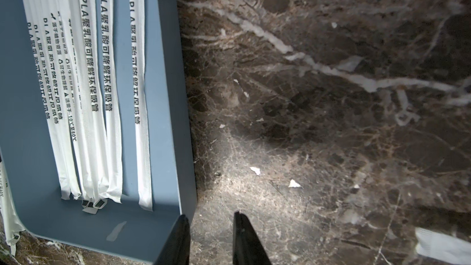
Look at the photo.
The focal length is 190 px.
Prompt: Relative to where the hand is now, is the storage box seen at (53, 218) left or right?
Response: Left.

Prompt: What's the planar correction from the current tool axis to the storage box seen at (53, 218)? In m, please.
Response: Left by 0.163 m / down by 0.090 m.

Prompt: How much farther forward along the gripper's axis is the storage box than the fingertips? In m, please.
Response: Approx. 0.066 m.

